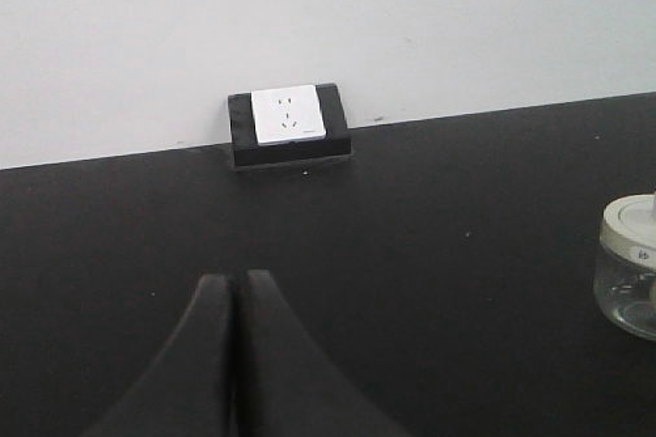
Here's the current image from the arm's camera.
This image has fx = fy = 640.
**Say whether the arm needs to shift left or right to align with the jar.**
right

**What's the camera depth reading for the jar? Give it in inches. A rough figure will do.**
17 in

